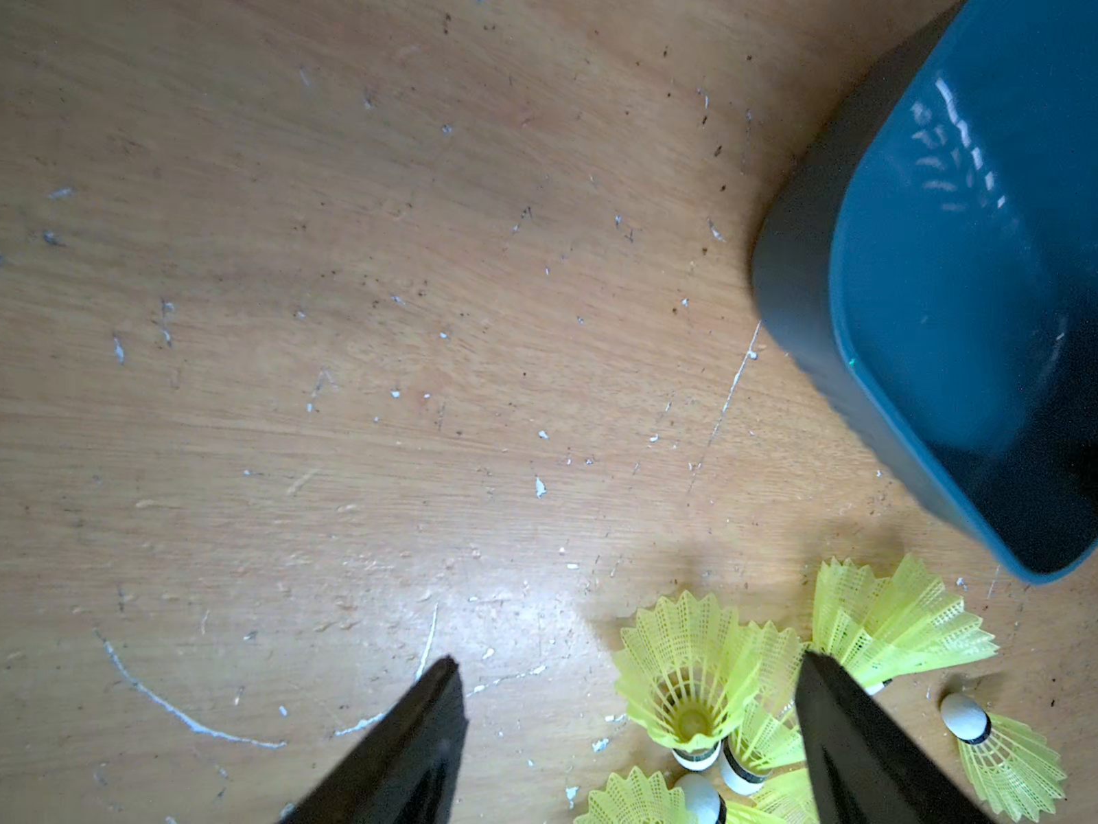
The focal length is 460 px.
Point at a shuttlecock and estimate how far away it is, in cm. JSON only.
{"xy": [1008, 759], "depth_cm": 33.4}
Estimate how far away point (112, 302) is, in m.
0.133
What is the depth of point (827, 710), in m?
0.077
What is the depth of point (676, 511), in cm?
22.3
